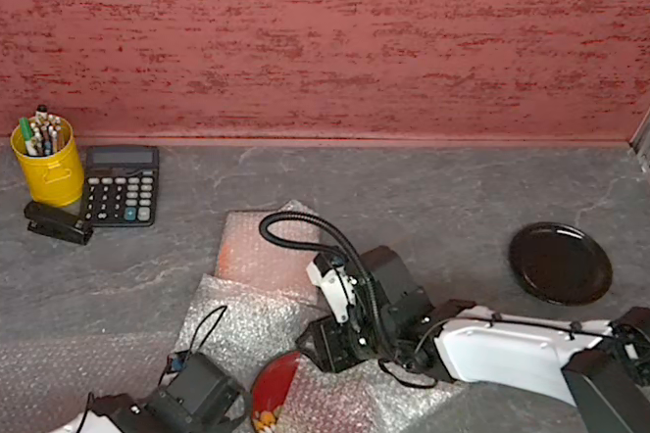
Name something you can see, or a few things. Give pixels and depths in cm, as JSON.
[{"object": "black dinner plate", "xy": [544, 257], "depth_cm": 107.8}, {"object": "black calculator", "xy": [122, 181], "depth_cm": 114.5}, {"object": "yellow pen cup", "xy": [48, 153], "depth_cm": 105.3}, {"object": "black stapler", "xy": [58, 222], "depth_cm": 108.9}, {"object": "pens in cup", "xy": [43, 133], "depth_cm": 101.4}]
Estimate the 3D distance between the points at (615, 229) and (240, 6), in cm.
68.3
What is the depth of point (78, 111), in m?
1.224
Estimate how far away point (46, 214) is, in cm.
110.3
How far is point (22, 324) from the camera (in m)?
0.998
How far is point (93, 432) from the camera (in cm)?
59.1
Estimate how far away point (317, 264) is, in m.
0.901
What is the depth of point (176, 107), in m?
1.208
